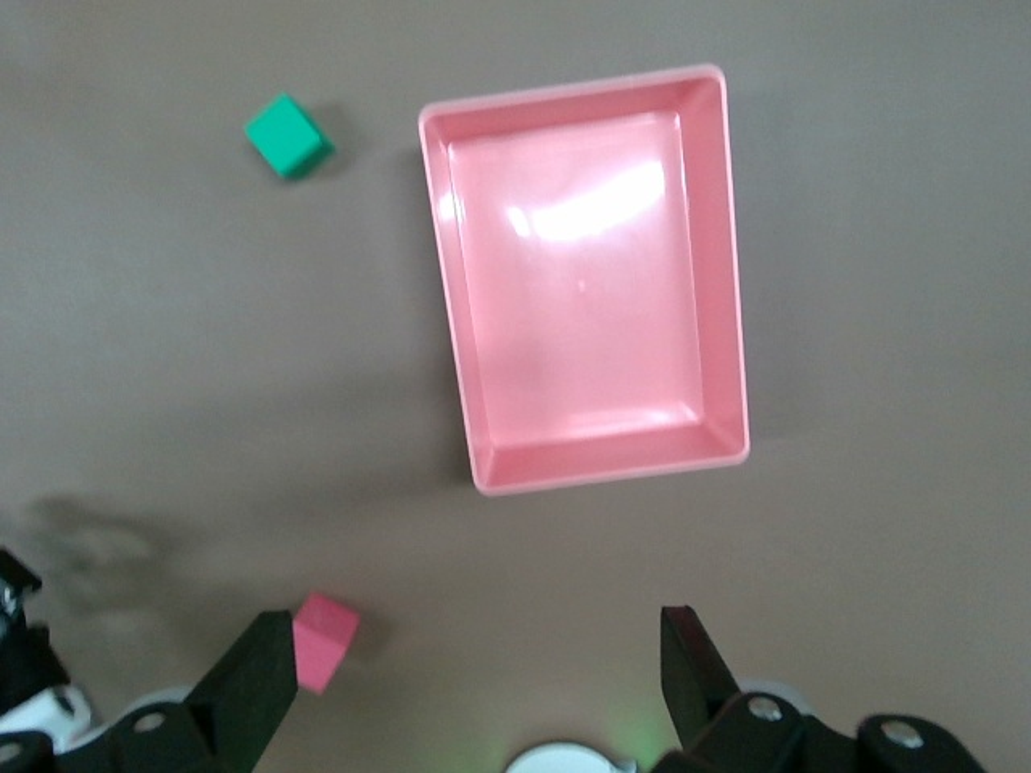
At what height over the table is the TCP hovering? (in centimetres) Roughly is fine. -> about 47 centimetres
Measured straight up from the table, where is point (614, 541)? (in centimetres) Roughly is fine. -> about 0 centimetres
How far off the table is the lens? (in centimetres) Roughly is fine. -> about 61 centimetres
